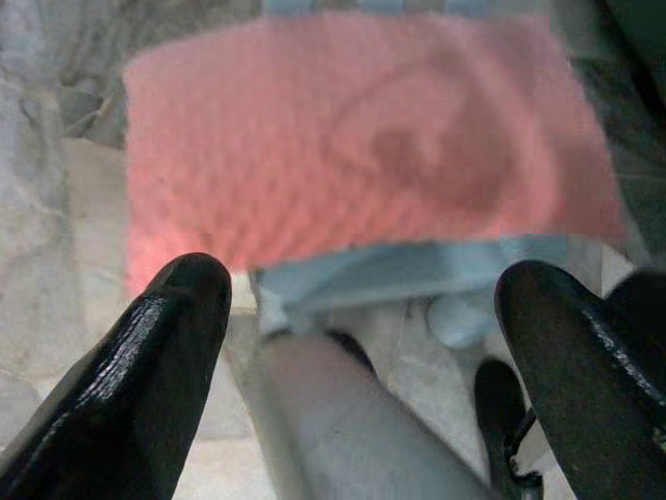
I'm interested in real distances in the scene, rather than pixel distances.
From the spot at pixel column 173, row 250 to the spot at pixel column 16, row 168 it is 577 mm.
The spot at pixel column 210, row 457 appears at a camera distance of 569 mm.
From where the picture was taken, the spot at pixel column 630, row 144 is about 831 mm away.
The spot at pixel column 135, row 308 and the spot at pixel column 630, row 144 are 1007 mm apart.
In this photo, of the spot at pixel column 431, row 409 and the spot at pixel column 135, row 308, the more distant one is the spot at pixel column 431, row 409.
Taking depth into account, the spot at pixel column 431, row 409 and the spot at pixel column 309, row 178 are 430 mm apart.
Comparing the spot at pixel column 173, row 250 with the spot at pixel column 16, row 168, the object at greater depth is the spot at pixel column 16, row 168.
